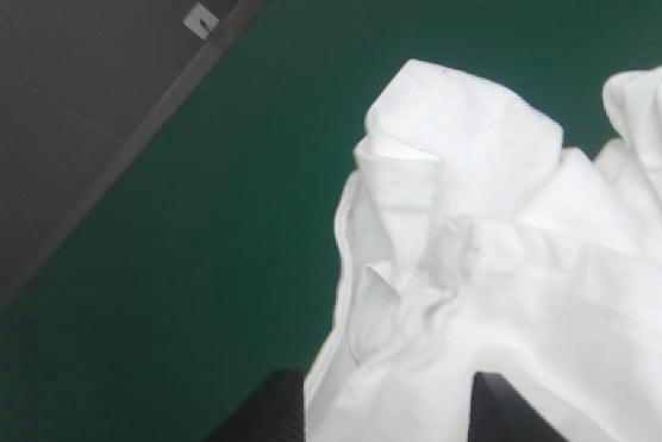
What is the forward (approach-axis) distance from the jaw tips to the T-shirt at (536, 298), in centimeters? The along-axis distance from the fingertips to the T-shirt at (536, 298) works out to 12.2 cm.
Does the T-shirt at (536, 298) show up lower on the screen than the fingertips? No.
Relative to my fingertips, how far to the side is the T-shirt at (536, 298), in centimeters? The lateral move that lines the hand up with the T-shirt at (536, 298) is 6.4 cm right.
